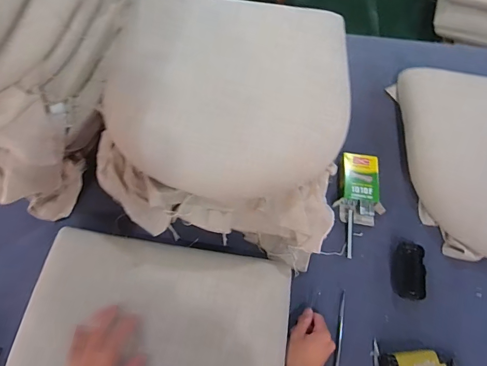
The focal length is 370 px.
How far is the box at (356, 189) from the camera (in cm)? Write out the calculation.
Edge pixels: (359, 153), (359, 225)
Real size ≈ 15.3 cm
Apparent size = 225 - 153 = 72 px
Distance from the camera = focal length × real size / apparent size = 370 × 15.3 / 72 = 78.6 cm
